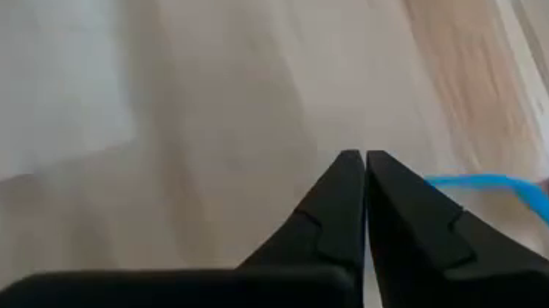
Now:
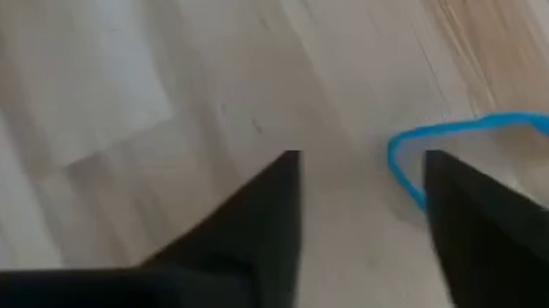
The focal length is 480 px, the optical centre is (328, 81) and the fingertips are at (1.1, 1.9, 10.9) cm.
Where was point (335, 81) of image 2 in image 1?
[319, 121]
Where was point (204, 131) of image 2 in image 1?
[167, 160]
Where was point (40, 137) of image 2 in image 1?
out of view
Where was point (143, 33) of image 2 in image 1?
[114, 37]
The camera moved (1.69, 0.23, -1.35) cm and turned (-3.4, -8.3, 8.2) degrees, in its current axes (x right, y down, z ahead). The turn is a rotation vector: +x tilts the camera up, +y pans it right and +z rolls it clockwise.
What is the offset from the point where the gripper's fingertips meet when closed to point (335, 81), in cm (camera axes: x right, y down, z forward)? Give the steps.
Same point in image 1: (319, 121)
Lens distortion: small
With the camera's turn undone = (319, 121) rotated by (3.4, 8.3, -8.2) degrees = (392, 89)
Parallax in x = 392 - 335 = 57 px
Pixels from centre = 392 - 328 = 64 px
Depth = (focal length * move right - pixels from centre * move ahead) / parallax = (480 * 1.69 - 64 * (-1.35)) / 57 = (811.2 - (-86.4)) / 57 = 897.6 / 57 = 15.7 cm
Right of the camera = (x - centre x) * depth / focal length = (335 - 328) * 15.7 / 480 = 0.2 cm
Down from the camera = (y - centre y) * depth / focal length = (81 - 81) * 15.7 / 480 = 0.0 cm
Offset = (right, down, depth) - fingertips = (0.2, 0.0, 15.7) - (1.1, 1.9, 10.9) = (-0.9, -1.9, 4.8) cm
Would the fingertips close on that exact spot? no
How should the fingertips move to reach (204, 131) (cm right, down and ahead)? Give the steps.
Same point in image 1: (167, 160)
Lens distortion: small
With the camera's turn undone = (167, 160) rotated by (3.4, 8.3, -8.2) degrees = (252, 145)
Parallax in x = 252 - 204 = 48 px
Pixels from centre = 252 - 328 = -76 px
Depth = (focal length * move right - pixels from centre * move ahead) / parallax = (480 * 1.69 - (-76) * (-1.35)) / 48 = (811.2 - 102.6) / 48 = 708.6 / 48 = 14.8 cm
Right of the camera = (x - centre x) * depth / focal length = (204 - 328) * 14.8 / 480 = -3.8 cm
Down from the camera = (y - centre y) * depth / focal length = (131 - 81) * 14.8 / 480 = 1.5 cm
Offset = (right, down, depth) - fingertips = (-3.8, 1.5, 14.8) - (1.1, 1.9, 10.9) = (-4.9, -0.4, 3.9) cm
Would the fingertips close on that exact spot? no
